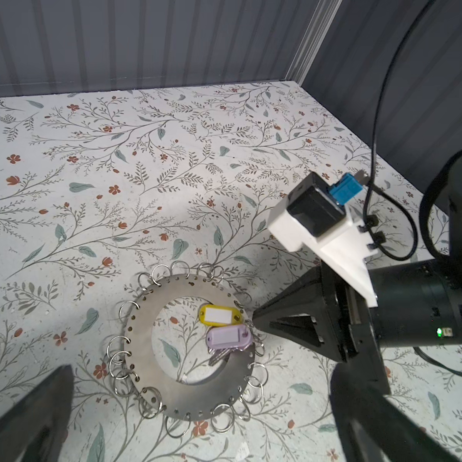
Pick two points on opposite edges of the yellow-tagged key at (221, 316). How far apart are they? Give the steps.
Real span ≈ 5.1 cm
Endpoints: (198, 313), (243, 319)
Span in pixels = √((243 - 198)² + (319 - 313)²) = 45 px
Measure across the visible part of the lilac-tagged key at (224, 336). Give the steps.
Real span ≈ 4.9 cm
Endpoints: (206, 337), (251, 336)
Span in pixels = √((251 - 206)² + (337 - 336)²) = 45 px
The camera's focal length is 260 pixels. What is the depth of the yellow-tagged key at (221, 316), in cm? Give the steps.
Distance = focal length · real span / span in pixels = 260 · 5.1 / 45 = 29.5 cm
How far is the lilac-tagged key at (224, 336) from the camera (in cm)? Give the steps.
Distance = focal length · real span / span in pixels = 260 · 4.9 / 45 = 28.3 cm
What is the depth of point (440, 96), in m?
0.534
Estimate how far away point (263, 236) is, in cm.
38.8
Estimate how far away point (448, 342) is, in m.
0.181
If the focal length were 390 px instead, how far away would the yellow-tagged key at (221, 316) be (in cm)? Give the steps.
Distance = focal length · real span / span in pixels = 390 · 5.1 / 45 = 44.2 cm
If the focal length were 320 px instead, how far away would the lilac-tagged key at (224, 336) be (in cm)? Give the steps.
Distance = focal length · real span / span in pixels = 320 · 4.9 / 45 = 34.8 cm
